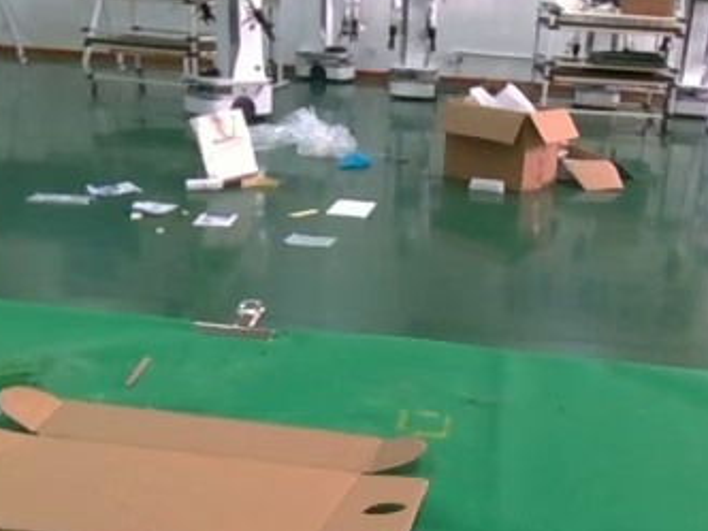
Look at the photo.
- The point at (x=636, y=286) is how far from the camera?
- 3031 mm, roughly.
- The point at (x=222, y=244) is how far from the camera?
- 3359 mm, roughly.
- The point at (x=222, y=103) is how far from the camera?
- 4991 mm, roughly.
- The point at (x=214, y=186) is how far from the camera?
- 4036 mm, roughly.
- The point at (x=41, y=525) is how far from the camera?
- 416 mm, roughly.
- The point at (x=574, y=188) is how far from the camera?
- 4206 mm, roughly.
